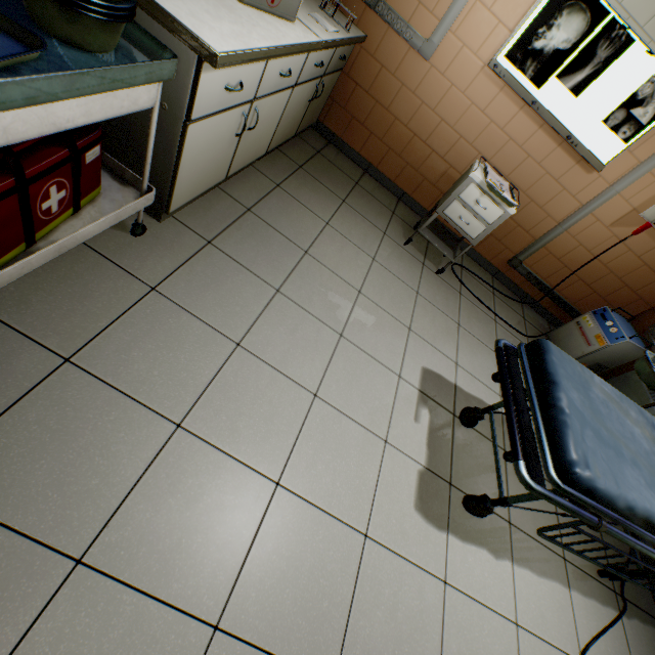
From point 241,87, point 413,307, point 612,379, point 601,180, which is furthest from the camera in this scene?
point 612,379

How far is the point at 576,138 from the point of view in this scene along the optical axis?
2.90 meters

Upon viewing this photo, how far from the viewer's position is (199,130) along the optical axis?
154cm

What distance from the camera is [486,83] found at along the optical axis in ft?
9.63

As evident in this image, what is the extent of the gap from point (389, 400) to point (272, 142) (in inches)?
86.0

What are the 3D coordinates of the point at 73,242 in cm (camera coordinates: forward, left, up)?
(126, 98, 33)

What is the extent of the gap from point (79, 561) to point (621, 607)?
10.4ft

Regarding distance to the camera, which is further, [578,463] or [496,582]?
[496,582]

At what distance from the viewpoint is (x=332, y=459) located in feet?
5.45

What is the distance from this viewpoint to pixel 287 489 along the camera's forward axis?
4.83ft

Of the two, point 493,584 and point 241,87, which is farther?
point 493,584

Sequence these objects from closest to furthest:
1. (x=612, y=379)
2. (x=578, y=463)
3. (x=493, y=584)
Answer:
(x=578, y=463), (x=493, y=584), (x=612, y=379)

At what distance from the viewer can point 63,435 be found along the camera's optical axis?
1.17m

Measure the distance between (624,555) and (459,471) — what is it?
0.82m

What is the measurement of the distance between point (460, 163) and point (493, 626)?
12.1 feet

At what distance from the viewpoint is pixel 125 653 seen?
0.98 metres

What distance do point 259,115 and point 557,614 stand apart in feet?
11.3

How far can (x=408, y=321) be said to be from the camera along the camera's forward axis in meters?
2.63

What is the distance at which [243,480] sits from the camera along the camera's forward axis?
1.40 metres

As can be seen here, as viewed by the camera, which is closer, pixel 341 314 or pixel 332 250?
pixel 341 314

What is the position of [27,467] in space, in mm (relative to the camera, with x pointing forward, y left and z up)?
(1082, 992, -462)

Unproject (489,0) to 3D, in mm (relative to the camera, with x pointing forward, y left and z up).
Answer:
(2609, -1292, 2605)

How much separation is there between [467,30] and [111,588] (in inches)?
165
